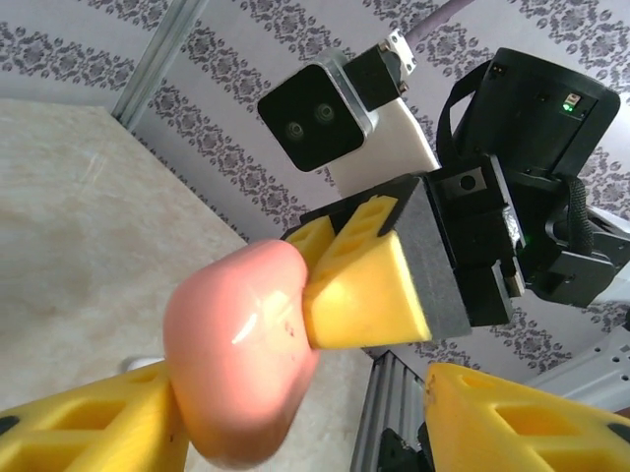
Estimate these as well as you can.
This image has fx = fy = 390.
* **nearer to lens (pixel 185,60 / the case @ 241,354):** the case @ 241,354
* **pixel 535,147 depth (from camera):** 20.1 cm
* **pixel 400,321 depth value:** 11.3 cm
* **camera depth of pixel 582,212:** 22.3 cm
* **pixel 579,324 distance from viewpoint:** 66.9 cm
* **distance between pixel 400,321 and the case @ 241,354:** 5.5 cm
